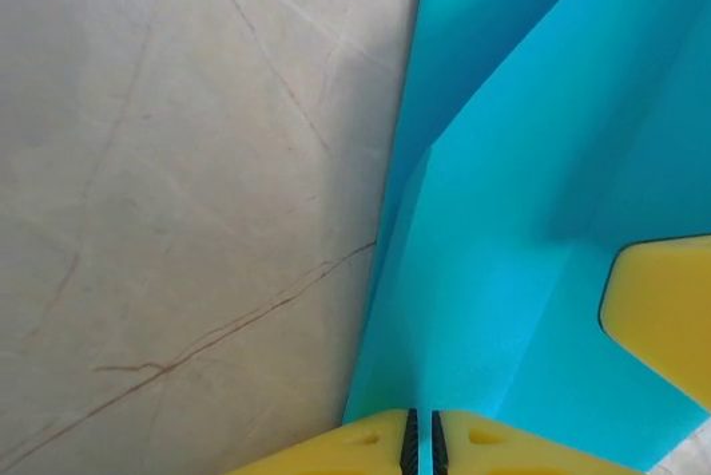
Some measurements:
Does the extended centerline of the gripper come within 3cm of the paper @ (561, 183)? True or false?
false
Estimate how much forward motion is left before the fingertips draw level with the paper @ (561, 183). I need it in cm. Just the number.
3
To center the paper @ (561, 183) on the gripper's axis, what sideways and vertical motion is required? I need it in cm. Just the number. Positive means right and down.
[3, -4]
